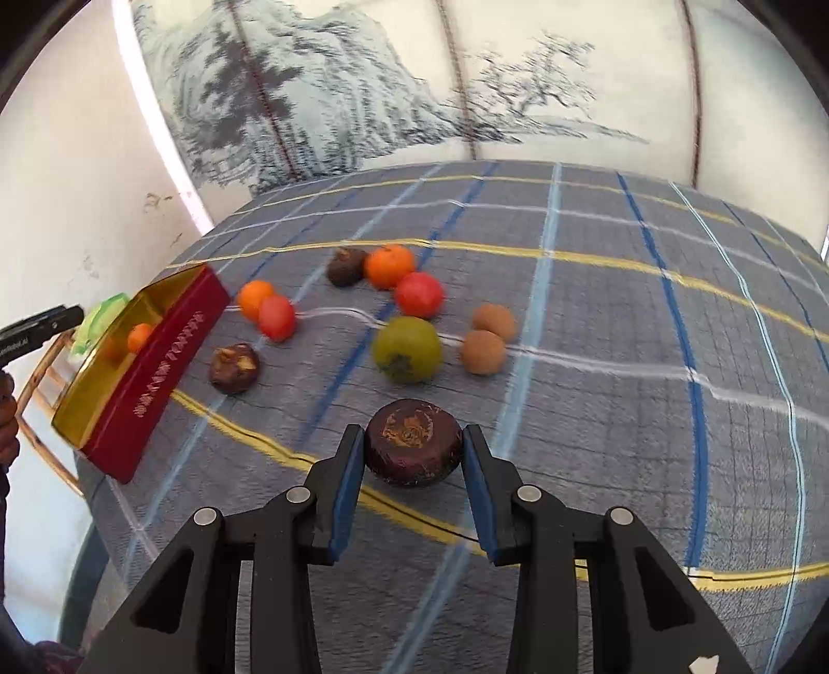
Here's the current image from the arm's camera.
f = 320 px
### Could you tell me the width of the dark purple fruit near x=412, y=448? (in cm) A rough figure will do. Don't use digits.
Three centimetres

### Which is at a greater distance from the camera, the green fruit near x=406, y=349 or the dark purple fruit near x=412, y=448?
The green fruit

### Find the real distance, not the image one, between the dark purple fruit near x=412, y=448 and the green fruit near x=406, y=349. (in cm) A rough figure will do. Don't use digits.
Six centimetres

### What's the camera depth reading for the cloth? (in cm) A rough figure will do. Don't use digits.
Eighteen centimetres

